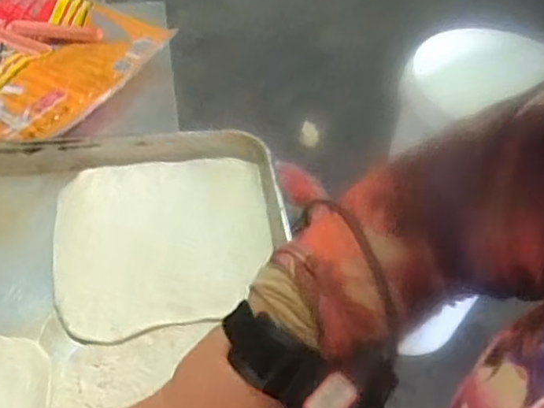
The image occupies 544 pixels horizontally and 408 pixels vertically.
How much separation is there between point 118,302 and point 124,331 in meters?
0.03

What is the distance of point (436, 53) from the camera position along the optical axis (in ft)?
3.77

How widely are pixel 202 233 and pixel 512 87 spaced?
89.4 cm

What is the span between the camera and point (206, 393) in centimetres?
35.6

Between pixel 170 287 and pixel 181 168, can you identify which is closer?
pixel 170 287

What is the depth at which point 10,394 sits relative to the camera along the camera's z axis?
44.8 cm

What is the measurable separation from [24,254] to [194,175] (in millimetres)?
172

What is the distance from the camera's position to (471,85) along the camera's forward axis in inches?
48.01

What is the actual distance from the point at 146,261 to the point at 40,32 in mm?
484

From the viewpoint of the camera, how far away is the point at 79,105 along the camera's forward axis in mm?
733

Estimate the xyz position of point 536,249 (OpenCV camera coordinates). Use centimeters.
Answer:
(12.0, 2.1, 28.4)

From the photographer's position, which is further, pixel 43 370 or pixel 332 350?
pixel 43 370

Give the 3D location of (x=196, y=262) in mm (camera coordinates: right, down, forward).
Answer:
(-67, 52, 542)

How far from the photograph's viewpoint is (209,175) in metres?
0.61

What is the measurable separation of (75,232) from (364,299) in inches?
11.99

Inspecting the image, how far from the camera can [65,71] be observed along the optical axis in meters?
0.77

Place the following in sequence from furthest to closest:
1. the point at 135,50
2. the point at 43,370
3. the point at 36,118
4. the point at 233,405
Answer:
the point at 135,50 > the point at 36,118 > the point at 43,370 > the point at 233,405

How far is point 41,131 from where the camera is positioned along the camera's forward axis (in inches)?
27.63

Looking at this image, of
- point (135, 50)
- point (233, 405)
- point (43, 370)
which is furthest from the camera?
point (135, 50)

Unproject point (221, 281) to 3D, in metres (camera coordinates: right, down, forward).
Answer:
(-0.043, 0.066, 0.528)

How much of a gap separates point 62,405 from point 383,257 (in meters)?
0.26

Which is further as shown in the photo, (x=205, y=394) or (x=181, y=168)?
(x=181, y=168)

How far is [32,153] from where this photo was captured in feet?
1.95
